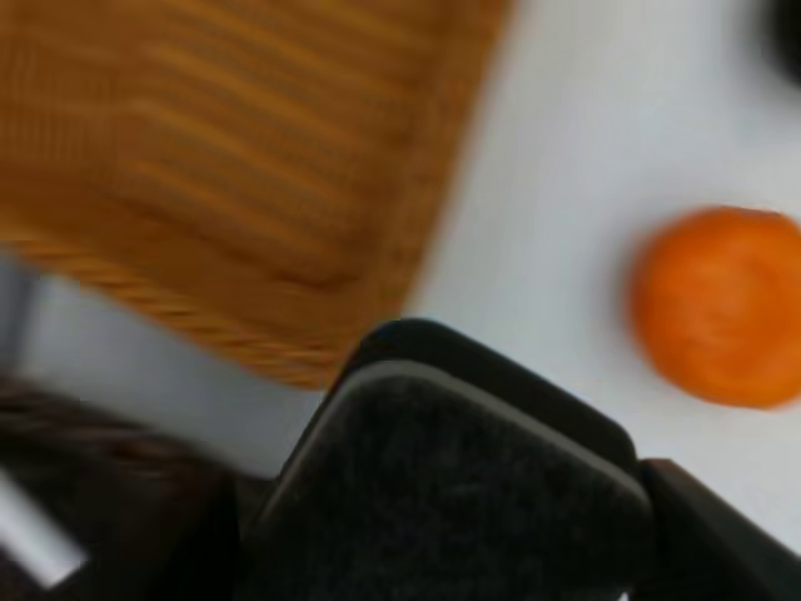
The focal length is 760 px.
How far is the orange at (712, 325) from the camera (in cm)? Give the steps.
True size ~ 6.4 cm
Opposite edges: (712, 208), (712, 402)
Apparent size = 402 - 208 = 194 px
Distance from the camera = focal length * true size / apparent size = 760 * 6.4 / 194 = 25.1 cm
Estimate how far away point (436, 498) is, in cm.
9.4
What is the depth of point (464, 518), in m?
0.095
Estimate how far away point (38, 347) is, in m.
0.332
